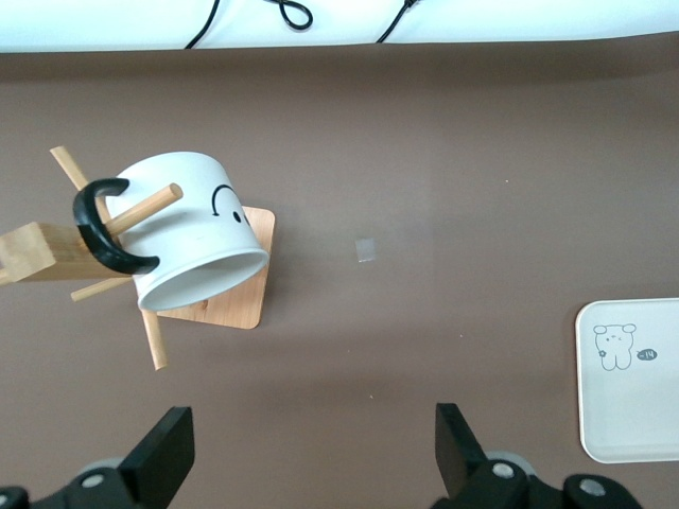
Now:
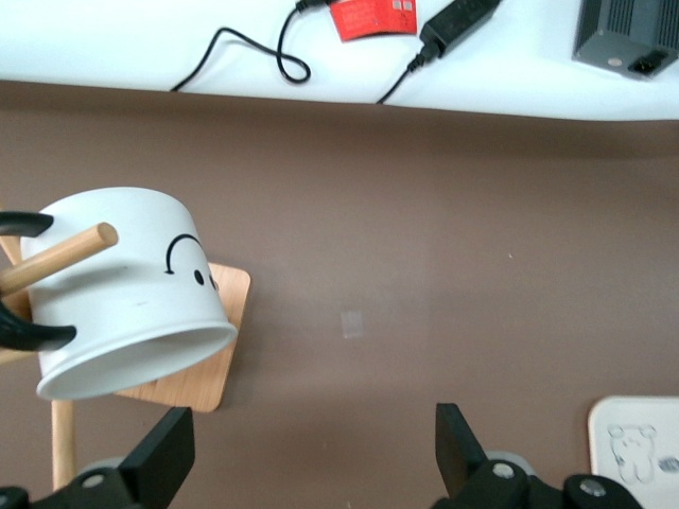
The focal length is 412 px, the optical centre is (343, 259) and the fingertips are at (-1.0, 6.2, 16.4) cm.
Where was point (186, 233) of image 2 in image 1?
[224, 183]
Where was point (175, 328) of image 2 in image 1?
[225, 254]
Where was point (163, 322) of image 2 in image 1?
[217, 250]
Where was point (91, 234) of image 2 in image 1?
[166, 192]
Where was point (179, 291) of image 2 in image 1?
[224, 227]
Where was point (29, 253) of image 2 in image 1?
[117, 207]
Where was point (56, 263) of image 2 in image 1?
[145, 213]
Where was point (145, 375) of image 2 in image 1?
[205, 293]
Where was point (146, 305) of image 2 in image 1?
[203, 239]
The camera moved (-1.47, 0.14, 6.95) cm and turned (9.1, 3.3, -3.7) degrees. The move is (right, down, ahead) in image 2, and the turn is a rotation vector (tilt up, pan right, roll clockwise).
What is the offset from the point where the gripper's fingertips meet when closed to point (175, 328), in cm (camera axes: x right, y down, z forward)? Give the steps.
In image 1: (225, 254)
Lens distortion: small
With the camera's turn undone = (225, 254) rotated by (-9.1, -3.3, 3.7) degrees = (196, 312)
Shift in x = 196 - 175 = 21 px
Pixels from centre = 196 - 343 = -147 px
Depth = (focal length · move right - pixels from centre · move ahead) / shift = (412 · (-1.47) - (-147) · 6.95) / 21 = (-605.64 - (-1021.65)) / 21 = 416.01 / 21 = 19.8 cm
Right of the camera = (x - centre x) · depth / focal length = (175 - 343) · 19.8 / 412 = -8.1 cm
Down from the camera = (y - centre y) · depth / focal length = (328 - 259) · 19.8 / 412 = 3.3 cm
From the fingertips = (right, down, depth) - fingertips = (-8.1, 3.3, 19.8) - (-1.0, 6.2, 16.4) = (-7.1, -2.9, 3.4) cm
Would the fingertips close on that exact spot? no
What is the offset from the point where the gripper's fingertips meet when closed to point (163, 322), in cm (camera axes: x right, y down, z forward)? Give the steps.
In image 1: (217, 250)
Lens distortion: small
With the camera's turn undone = (217, 250) rotated by (-9.1, -3.3, 3.7) degrees = (188, 307)
Shift in x = 188 - 163 = 25 px
Pixels from centre = 188 - 343 = -155 px
Depth = (focal length · move right - pixels from centre · move ahead) / shift = (412 · (-1.47) - (-155) · 6.95) / 25 = (-605.64 - (-1077.25)) / 25 = 471.61 / 25 = 18.9 cm
Right of the camera = (x - centre x) · depth / focal length = (163 - 343) · 18.9 / 412 = -8.3 cm
Down from the camera = (y - centre y) · depth / focal length = (322 - 259) · 18.9 / 412 = 2.9 cm
From the fingertips = (right, down, depth) - fingertips = (-8.3, 2.9, 18.9) - (-1.0, 6.2, 16.4) = (-7.3, -3.3, 2.5) cm
Would the fingertips close on that exact spot? no
